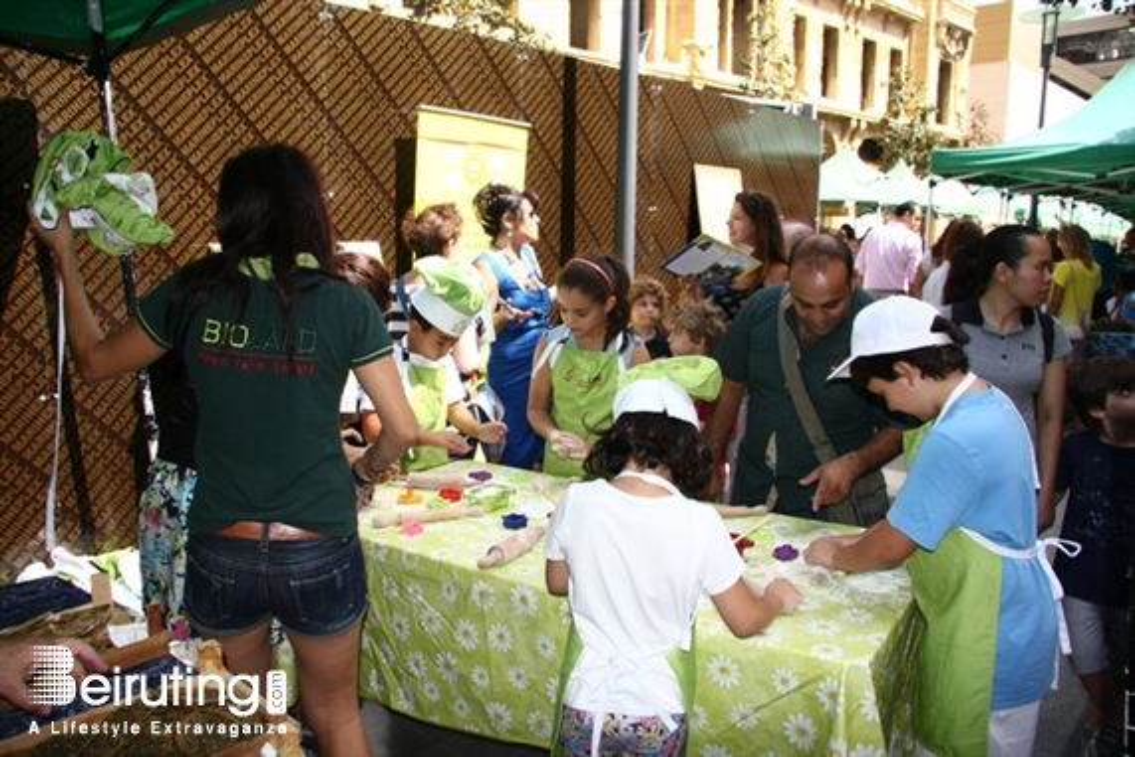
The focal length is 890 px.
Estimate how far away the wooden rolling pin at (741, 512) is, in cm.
299.7
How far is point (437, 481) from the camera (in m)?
3.276
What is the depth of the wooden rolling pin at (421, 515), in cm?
288.3
